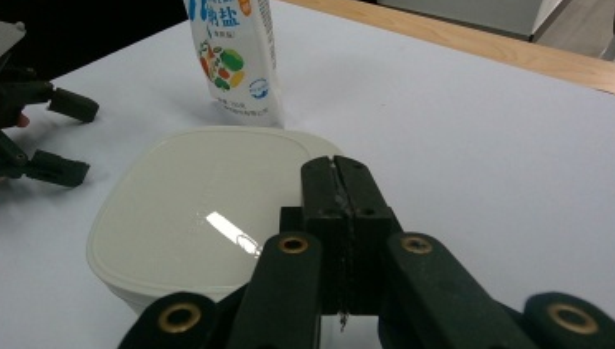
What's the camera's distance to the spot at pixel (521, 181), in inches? 10.4 in.
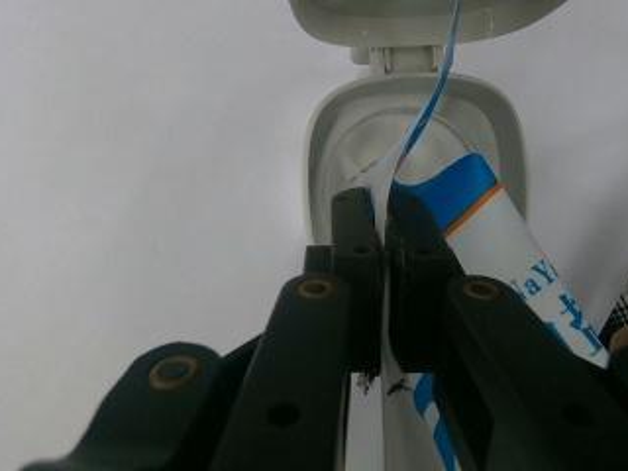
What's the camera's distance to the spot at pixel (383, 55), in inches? 5.4 in.
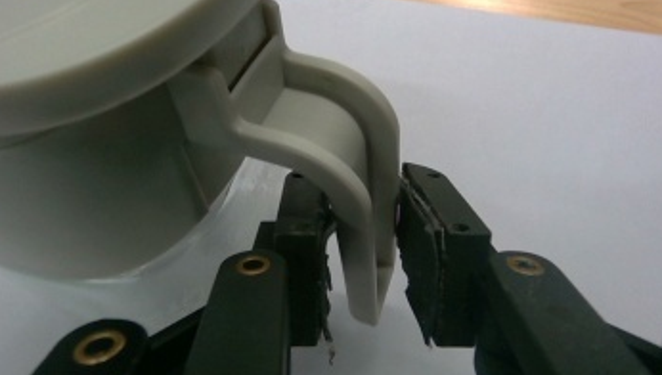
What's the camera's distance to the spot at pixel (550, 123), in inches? 7.7 in.
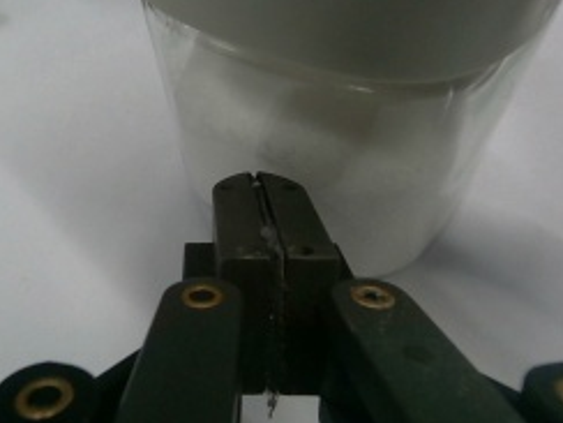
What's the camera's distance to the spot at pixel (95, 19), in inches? 7.7 in.
